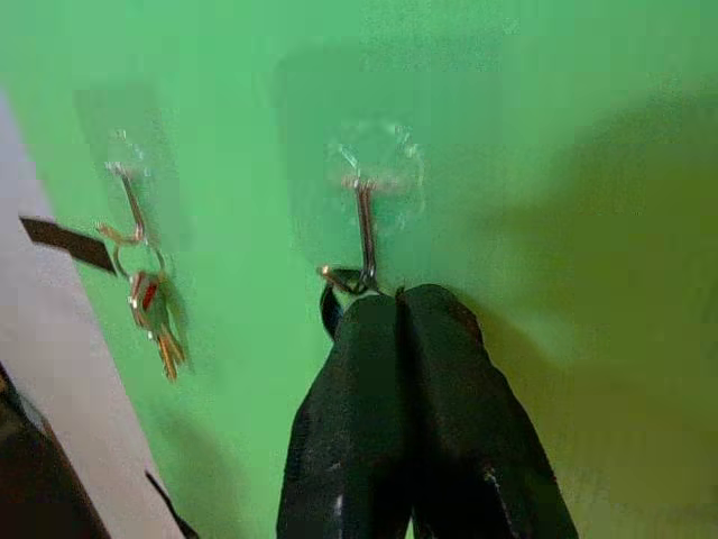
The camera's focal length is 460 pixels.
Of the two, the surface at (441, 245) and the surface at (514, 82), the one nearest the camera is the surface at (514, 82).
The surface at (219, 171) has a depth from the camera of 5.0 inches.
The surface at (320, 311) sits 5.0 inches from the camera.
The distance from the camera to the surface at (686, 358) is 3.1 inches.
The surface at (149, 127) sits 5.4 inches from the camera.
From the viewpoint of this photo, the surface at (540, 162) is 3.1 inches away.
